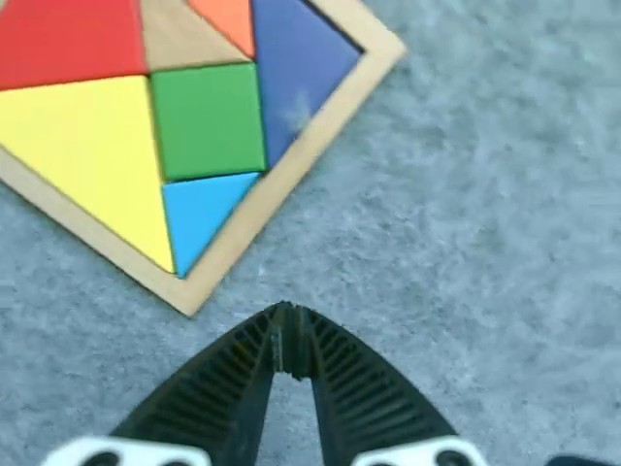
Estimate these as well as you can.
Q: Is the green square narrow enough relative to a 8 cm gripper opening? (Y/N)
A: Y
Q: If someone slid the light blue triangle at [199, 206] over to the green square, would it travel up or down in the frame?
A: up
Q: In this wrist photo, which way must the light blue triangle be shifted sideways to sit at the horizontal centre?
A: right
